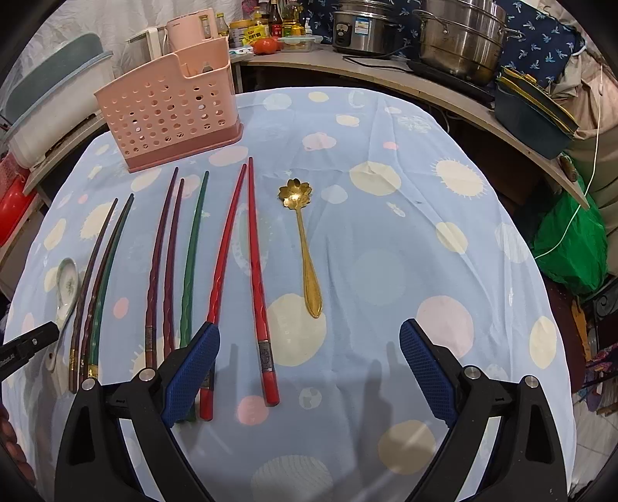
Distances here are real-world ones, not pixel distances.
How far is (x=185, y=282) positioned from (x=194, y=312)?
2.7 centimetres

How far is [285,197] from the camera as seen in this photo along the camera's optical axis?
203 mm

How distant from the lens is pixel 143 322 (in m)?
0.148

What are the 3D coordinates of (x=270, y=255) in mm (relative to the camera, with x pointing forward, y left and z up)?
(180, 30, 3)

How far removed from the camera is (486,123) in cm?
35.1

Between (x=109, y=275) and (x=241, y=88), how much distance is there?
2.706ft

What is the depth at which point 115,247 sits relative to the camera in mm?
188

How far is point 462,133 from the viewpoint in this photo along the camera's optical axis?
18.97 inches

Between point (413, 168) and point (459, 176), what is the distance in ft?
0.201

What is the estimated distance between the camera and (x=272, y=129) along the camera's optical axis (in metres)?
0.292

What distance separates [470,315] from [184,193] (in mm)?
288

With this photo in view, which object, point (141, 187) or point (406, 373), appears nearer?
point (406, 373)

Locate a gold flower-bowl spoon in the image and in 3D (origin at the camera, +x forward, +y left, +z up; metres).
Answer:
(304, 247), at (0.182, 0.005, 0.009)

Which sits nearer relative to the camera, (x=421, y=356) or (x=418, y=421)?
(x=421, y=356)

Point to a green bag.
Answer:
(571, 239)

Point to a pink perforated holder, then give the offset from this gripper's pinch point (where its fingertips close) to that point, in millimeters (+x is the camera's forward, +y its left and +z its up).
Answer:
(166,115), offset (87, 179, 215)

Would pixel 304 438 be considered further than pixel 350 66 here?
No

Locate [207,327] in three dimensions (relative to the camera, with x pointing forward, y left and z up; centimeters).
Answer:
(10.4, 4.9, -3.2)

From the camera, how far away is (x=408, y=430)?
10.8cm

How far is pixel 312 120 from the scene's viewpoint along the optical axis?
0.302 meters

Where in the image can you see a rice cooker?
(363, 27)
